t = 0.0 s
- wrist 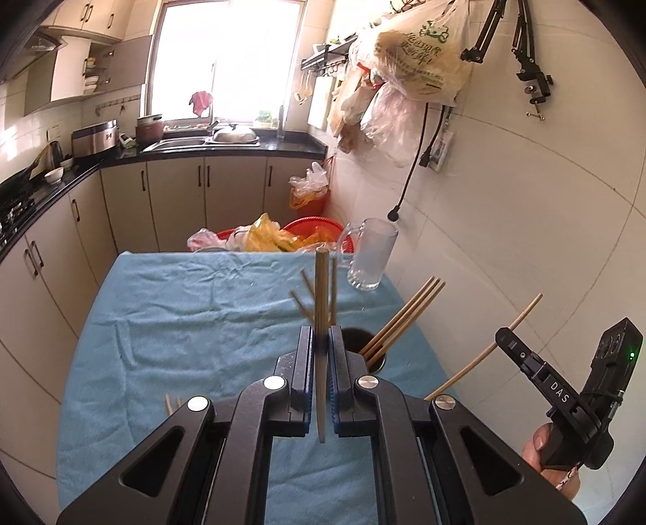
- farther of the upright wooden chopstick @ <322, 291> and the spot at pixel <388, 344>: spot at pixel <388, 344>
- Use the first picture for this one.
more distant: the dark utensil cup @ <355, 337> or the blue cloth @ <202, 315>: blue cloth
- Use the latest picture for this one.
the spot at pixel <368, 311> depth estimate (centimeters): 52
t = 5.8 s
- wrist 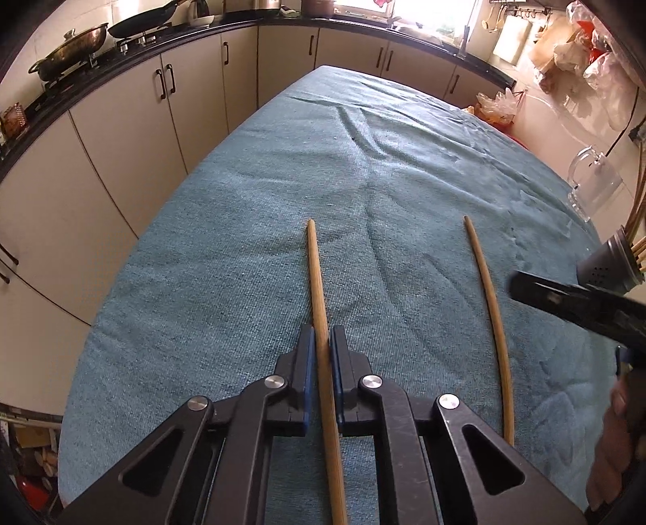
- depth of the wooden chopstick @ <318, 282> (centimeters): 14
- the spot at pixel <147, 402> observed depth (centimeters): 9
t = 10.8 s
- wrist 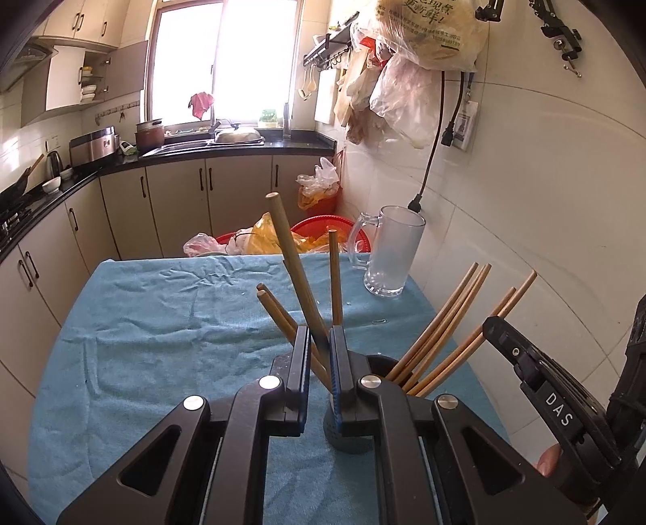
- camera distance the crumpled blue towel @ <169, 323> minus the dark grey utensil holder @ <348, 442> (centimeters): 13
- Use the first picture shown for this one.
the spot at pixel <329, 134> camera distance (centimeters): 130
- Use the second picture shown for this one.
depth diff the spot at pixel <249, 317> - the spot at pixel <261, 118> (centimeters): -10
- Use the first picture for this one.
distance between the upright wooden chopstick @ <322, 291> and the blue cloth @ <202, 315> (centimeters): 38
